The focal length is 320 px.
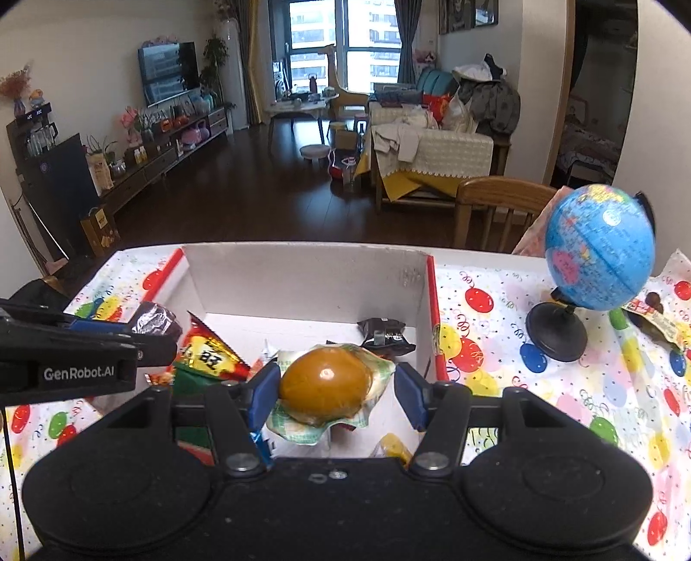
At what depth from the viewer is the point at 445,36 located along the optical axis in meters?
2.653

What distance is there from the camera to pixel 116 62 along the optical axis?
72.40 inches

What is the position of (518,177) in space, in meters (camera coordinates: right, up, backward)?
(1.130, 0.738, -1.712)

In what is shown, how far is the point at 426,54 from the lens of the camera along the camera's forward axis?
3.275 metres

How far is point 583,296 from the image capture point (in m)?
0.254

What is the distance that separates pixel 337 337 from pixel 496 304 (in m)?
0.218

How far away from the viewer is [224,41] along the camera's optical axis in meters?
3.093

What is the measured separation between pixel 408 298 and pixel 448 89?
262.6 centimetres

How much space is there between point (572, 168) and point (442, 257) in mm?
2982

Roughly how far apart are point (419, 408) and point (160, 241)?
2.248m

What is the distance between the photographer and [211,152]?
10.947ft

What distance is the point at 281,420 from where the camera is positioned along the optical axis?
13.3cm

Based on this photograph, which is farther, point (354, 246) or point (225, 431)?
point (354, 246)

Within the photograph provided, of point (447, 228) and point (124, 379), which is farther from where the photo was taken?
point (447, 228)

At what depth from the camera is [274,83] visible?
3.939m

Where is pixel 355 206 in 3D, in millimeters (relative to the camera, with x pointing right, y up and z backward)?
(107, 600, -2133)

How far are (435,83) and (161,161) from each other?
2.763 meters

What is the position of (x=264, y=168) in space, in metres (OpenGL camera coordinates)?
(-0.699, 1.174, -2.778)

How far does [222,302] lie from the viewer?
38.4 cm

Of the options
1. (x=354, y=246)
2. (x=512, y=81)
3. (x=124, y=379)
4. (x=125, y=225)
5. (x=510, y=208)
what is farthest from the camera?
(x=125, y=225)

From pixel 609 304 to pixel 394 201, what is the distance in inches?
68.40

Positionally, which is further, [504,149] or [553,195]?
[504,149]

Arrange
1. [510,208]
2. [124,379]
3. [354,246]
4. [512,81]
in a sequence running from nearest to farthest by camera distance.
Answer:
1. [124,379]
2. [354,246]
3. [510,208]
4. [512,81]
